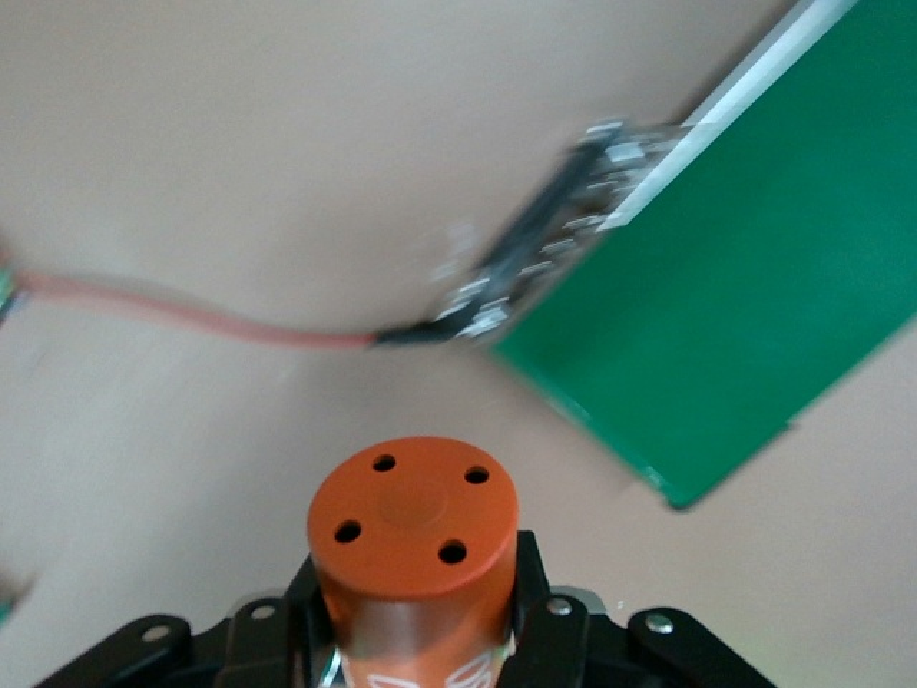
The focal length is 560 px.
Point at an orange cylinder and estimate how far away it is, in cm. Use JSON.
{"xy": [416, 519], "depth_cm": 11.5}
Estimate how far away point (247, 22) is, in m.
0.264
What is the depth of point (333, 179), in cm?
29.4
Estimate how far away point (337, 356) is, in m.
0.331
